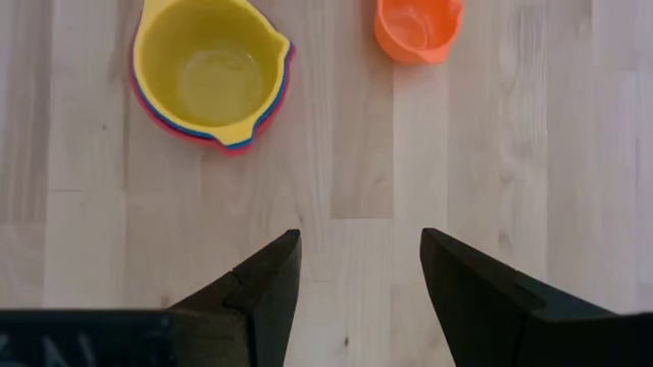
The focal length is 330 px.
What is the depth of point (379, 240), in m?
0.253
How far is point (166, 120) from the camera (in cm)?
16.9
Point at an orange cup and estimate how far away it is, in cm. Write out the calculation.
Location: (415, 23)
Endpoints: (375, 32), (457, 32)
Apparent size = 457 − 375 = 82 px
Physical size ≈ 5.8 cm
Distance = focal length × physical size / apparent size = 330 × 5.8 / 82 = 23.3 cm
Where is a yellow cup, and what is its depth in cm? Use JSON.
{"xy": [211, 59], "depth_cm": 22.2}
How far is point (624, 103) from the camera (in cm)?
29.8
